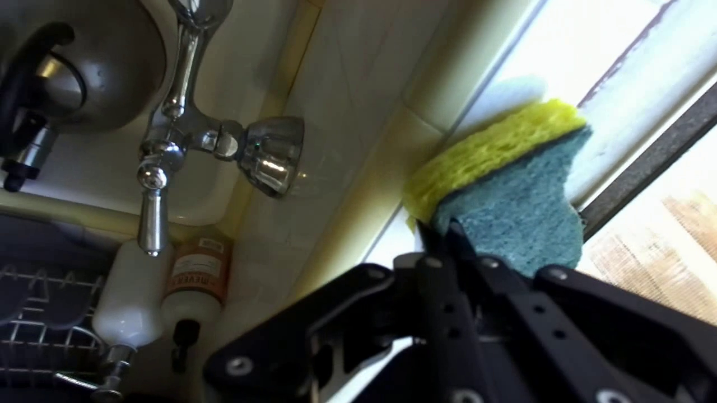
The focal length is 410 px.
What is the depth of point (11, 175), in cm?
46.5
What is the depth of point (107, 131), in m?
0.505
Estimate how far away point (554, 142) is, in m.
0.148
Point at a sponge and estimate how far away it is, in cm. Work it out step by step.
Position in the image: (517, 207)
Opposite edges: (409, 177), (564, 189)
Apparent size = sqrt((564 - 409)^2 + (189 - 177)^2) = 155 px
Actual size ≈ 6.1 cm
Distance = focal length * actual size / apparent size = 410 * 6.1 / 155 = 16.1 cm
